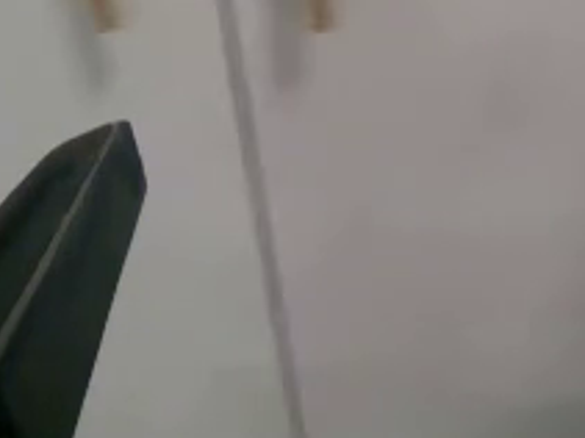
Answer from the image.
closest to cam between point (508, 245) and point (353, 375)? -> Point (508, 245)
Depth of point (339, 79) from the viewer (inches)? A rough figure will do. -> About 14 inches
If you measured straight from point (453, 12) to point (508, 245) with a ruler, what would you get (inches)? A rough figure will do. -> About 5 inches
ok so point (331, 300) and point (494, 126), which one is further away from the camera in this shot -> Point (331, 300)
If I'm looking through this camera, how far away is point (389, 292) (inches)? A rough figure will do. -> About 18 inches
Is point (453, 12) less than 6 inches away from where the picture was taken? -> No
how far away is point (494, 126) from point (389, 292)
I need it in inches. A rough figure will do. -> About 5 inches
